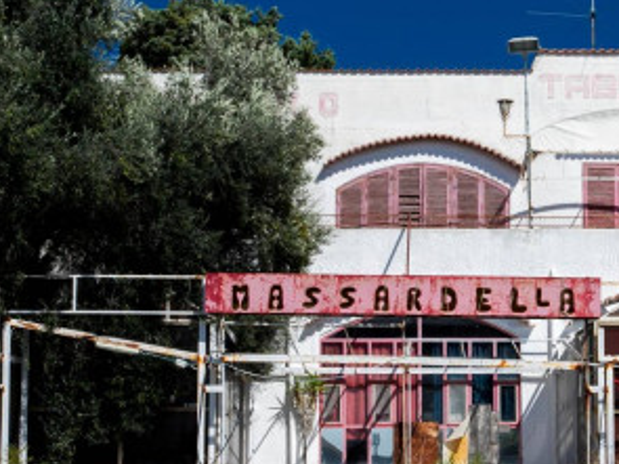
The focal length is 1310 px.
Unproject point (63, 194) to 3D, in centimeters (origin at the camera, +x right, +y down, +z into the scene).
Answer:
(-342, -52, 1879)

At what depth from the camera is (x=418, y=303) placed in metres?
18.4

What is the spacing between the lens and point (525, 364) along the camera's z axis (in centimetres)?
1854

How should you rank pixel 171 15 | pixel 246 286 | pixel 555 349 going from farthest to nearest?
1. pixel 171 15
2. pixel 555 349
3. pixel 246 286

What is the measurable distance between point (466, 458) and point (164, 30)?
68.3 feet

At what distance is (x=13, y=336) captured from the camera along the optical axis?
1992cm

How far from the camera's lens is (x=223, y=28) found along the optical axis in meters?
26.1

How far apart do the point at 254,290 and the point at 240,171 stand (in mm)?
3726

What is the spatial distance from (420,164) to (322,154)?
5.98 ft

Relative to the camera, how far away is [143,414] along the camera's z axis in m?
20.1

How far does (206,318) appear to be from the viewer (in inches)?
739

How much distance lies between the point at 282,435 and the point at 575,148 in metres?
7.39

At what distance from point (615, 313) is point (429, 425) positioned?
367 centimetres

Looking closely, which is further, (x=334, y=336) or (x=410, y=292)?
(x=334, y=336)

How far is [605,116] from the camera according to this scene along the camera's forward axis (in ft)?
77.8

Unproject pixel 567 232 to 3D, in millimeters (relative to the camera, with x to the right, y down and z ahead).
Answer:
(4366, -7, 21997)

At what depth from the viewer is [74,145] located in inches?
768

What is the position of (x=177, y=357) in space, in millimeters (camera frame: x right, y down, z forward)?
(-1818, 1742, 18289)

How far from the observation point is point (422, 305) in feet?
60.3

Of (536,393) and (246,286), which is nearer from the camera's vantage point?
(246,286)

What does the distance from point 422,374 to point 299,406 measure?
2.16 meters

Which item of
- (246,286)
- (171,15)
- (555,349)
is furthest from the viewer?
(171,15)

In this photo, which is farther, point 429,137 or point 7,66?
point 429,137
